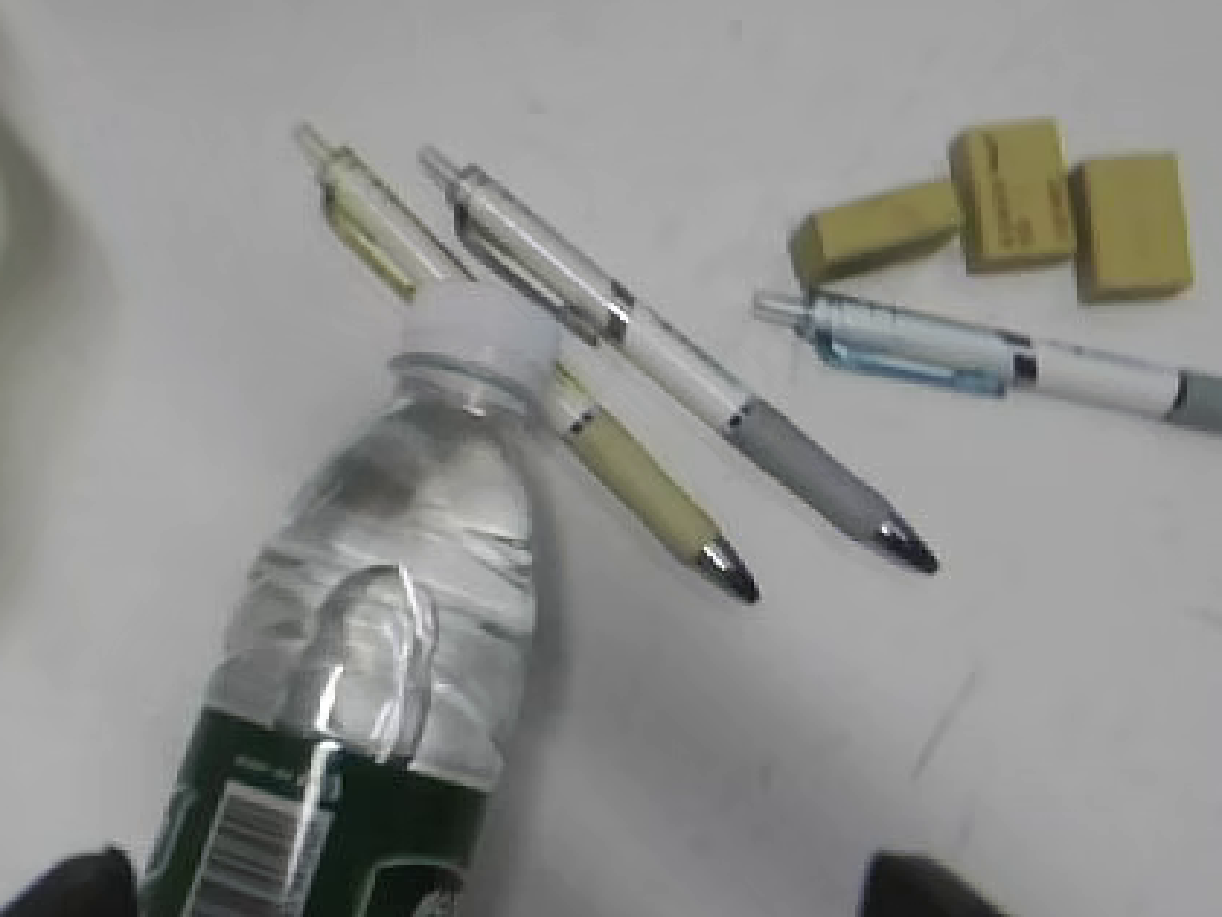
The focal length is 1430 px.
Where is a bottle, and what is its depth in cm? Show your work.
Location: (347, 857)
Edges: (203, 710), (493, 796)
Size in the image = sqrt((493 - 203)^2 + (796 - 710)^2) = 302 px
Real size: about 5.6 cm
Distance = focal length * real size / size in the image = 1430 * 5.6 / 302 = 26.5 cm
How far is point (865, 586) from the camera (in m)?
0.317
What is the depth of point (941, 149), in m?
0.332
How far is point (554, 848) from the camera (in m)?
0.307
